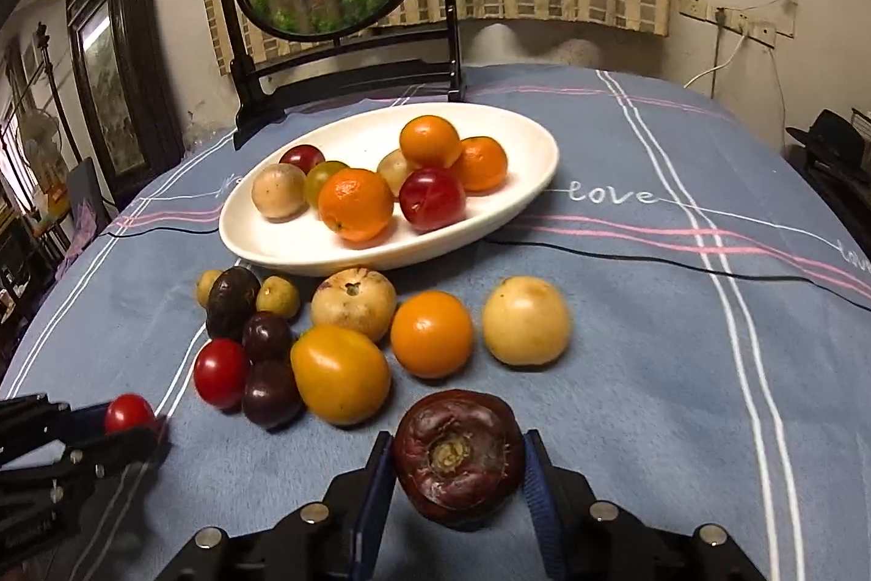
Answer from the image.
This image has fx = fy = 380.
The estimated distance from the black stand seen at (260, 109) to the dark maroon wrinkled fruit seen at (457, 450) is 64.3 cm.
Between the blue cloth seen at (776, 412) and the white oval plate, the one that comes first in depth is the blue cloth.
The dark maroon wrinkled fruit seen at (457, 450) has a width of 4.0 cm.
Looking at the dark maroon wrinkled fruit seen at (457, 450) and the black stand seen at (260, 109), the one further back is the black stand.
